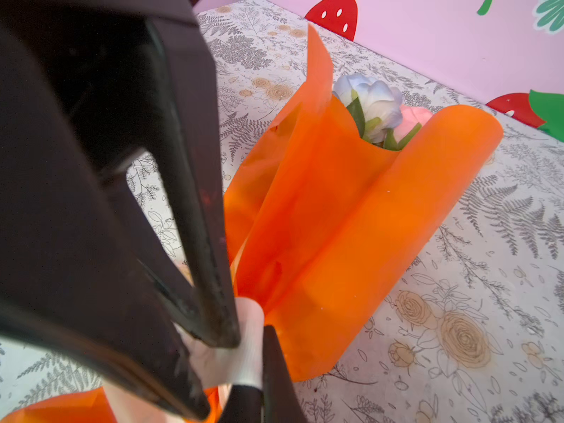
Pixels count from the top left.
I'd like to know which is nearer the camera: point (387, 367) or point (340, 97).
Answer: point (387, 367)
Which one is more in the foreground, point (74, 399) or point (455, 151)?
Answer: point (74, 399)
How much distance separates the camera from point (380, 132) (centimeters)? Round it.
Answer: 28
What depth would a depth sensor at the camera report for point (410, 271) (centimeters)? Round it.
Answer: 24
Quick one: depth of point (496, 312) (centimeters)? Round it.
Answer: 23
